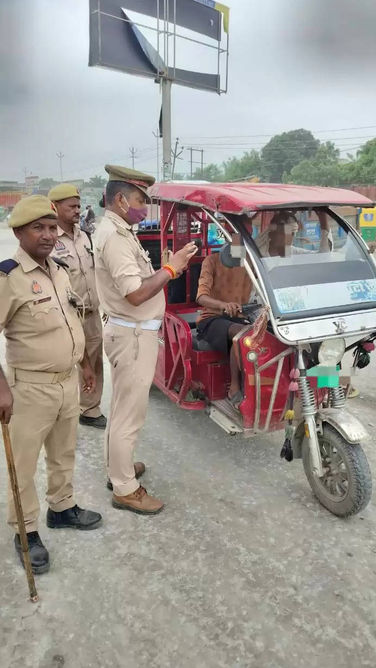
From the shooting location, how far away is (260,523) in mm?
2832

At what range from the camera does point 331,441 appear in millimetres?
2812

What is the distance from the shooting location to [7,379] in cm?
234

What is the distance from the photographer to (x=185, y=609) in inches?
86.9

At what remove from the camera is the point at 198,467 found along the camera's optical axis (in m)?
3.49

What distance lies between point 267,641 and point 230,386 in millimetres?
1782

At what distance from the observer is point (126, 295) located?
2.51 m

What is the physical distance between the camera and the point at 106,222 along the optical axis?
2661 mm

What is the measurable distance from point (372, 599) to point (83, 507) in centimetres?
173

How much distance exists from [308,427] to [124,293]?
133cm

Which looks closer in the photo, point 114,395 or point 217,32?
point 114,395

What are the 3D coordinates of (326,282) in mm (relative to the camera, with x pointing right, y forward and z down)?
(887, 2999, -330)

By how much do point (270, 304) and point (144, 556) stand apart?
5.15ft

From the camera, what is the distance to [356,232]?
132 inches

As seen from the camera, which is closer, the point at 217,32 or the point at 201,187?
the point at 201,187

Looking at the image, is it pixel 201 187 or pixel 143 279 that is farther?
pixel 201 187

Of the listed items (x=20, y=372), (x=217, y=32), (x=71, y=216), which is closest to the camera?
(x=20, y=372)

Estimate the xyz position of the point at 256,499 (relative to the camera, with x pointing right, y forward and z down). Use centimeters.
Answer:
(45, 307, 108)

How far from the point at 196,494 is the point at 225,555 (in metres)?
0.60

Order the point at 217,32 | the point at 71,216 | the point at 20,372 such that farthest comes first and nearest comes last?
the point at 217,32
the point at 71,216
the point at 20,372

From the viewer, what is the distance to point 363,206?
10.0ft

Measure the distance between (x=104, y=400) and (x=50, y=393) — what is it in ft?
8.12

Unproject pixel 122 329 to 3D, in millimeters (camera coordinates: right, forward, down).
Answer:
(-382, 2736, -29)
